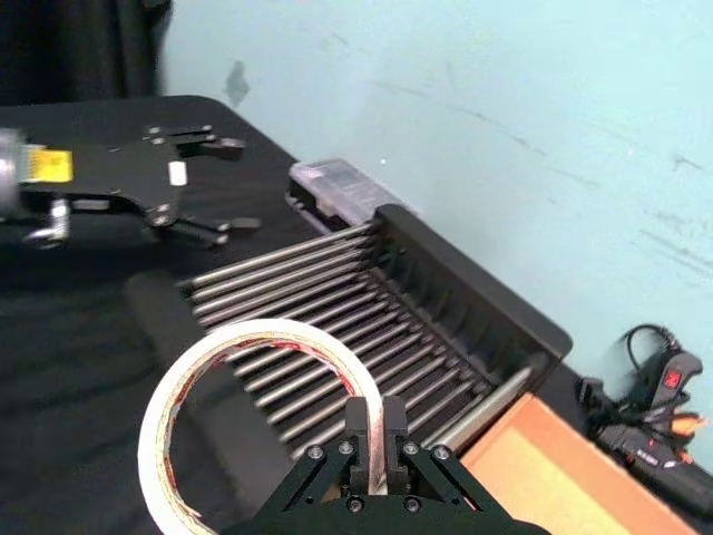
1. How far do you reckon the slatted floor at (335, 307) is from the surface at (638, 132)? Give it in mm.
293 mm.
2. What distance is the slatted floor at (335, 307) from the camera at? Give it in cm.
42.3 cm.
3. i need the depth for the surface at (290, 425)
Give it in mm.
327 mm.
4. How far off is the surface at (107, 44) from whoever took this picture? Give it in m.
0.854 m.
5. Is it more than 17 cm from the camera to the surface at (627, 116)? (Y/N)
Y.
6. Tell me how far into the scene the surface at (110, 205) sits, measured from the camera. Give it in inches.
11.9 in.
